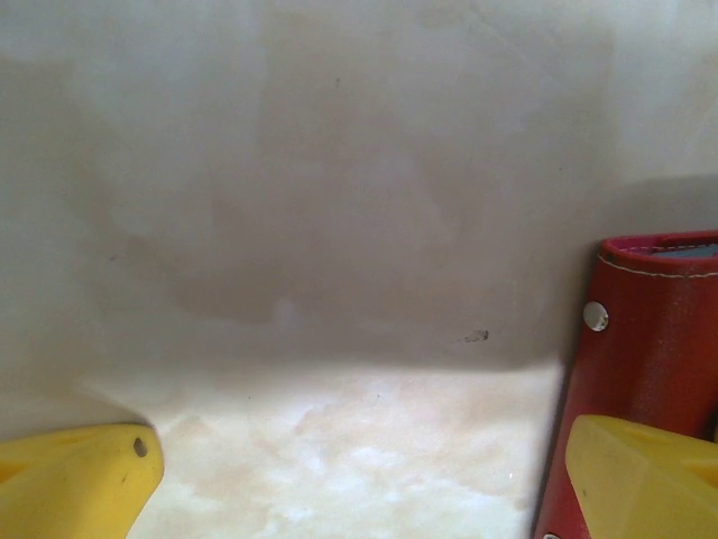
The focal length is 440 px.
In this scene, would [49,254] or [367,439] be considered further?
[367,439]

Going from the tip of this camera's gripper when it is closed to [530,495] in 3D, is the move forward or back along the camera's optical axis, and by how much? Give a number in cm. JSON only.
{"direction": "forward", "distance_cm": 3.5}

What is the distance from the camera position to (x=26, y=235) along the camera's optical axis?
0.224 ft

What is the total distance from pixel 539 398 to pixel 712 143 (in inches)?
2.74

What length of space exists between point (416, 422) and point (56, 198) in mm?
86

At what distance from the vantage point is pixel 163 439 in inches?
3.53

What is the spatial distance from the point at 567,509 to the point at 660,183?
8.6cm

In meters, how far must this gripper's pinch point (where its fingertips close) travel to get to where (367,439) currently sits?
0.011

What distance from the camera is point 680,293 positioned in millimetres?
84

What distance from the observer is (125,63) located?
0.063 metres

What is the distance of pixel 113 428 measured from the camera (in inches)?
3.31

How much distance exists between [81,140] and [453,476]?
113 millimetres

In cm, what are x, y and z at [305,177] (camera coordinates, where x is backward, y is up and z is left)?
(-7.6, 1.6, 0.8)

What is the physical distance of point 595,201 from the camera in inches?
3.64

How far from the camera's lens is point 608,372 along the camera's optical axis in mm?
96

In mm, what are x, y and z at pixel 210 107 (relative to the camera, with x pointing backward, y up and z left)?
(-68, 25, 22)

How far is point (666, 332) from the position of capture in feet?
0.284

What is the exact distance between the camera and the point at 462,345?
0.326 ft

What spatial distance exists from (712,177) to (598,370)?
50mm

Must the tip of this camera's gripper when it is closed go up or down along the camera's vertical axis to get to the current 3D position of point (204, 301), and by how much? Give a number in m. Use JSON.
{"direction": "up", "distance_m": 0.029}

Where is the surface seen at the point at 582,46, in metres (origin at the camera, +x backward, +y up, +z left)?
(-0.078, 0.041, -0.041)

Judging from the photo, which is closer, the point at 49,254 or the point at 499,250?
the point at 49,254

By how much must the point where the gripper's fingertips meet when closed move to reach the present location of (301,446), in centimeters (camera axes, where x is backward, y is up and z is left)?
(-0.6, -0.5, 1.2)

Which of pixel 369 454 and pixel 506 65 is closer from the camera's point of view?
pixel 506 65

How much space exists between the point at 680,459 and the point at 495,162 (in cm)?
5.8
